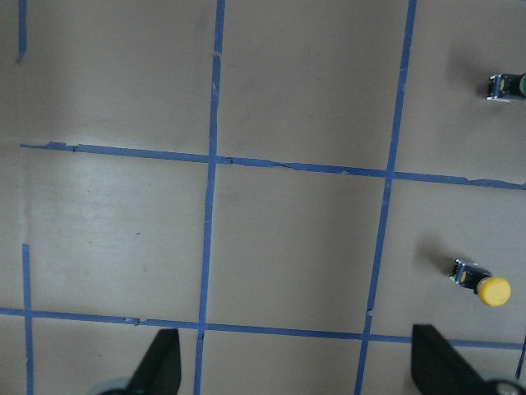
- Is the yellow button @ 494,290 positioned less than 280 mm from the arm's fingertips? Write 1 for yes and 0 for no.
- 0
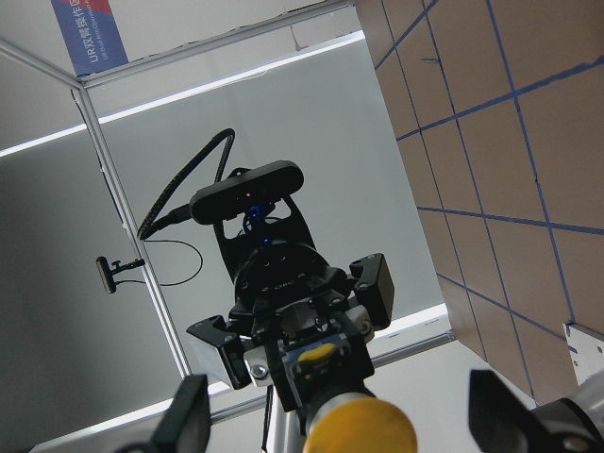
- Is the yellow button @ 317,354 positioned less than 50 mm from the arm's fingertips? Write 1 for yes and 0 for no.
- 1
